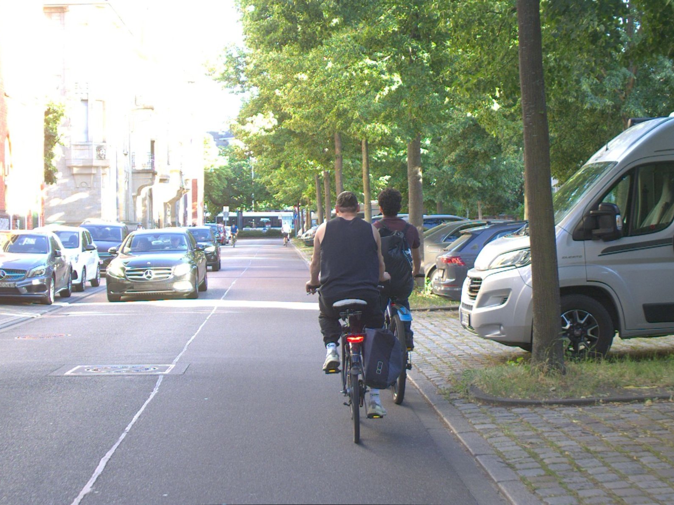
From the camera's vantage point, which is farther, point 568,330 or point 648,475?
point 568,330

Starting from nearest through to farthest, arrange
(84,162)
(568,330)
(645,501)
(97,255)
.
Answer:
(645,501)
(568,330)
(97,255)
(84,162)

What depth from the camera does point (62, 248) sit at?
28815mm

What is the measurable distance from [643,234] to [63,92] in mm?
46979

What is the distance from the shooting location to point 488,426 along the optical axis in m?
10.6

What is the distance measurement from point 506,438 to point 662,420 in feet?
4.03

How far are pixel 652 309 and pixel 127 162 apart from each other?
6088 centimetres

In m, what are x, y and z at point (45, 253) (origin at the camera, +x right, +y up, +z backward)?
(-5.73, -0.02, -28.27)

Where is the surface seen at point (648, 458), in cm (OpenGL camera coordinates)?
(189, -124, -879)

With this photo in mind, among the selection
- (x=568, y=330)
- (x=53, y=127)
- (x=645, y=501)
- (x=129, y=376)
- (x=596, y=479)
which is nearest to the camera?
(x=645, y=501)

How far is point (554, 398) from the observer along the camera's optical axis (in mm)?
11477

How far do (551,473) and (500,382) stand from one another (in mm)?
3684

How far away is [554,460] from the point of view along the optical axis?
9.00m

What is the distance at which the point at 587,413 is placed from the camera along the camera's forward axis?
10870 millimetres

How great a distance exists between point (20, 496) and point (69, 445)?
1.70 metres

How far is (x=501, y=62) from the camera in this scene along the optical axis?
46.2ft

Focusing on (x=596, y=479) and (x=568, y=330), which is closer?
(x=596, y=479)

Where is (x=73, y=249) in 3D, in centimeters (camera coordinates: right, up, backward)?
(-535, 7, -2924)

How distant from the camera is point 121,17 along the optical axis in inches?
2683

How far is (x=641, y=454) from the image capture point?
899 centimetres

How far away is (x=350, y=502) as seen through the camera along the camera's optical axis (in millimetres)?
7943

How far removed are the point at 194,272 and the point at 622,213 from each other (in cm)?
1652
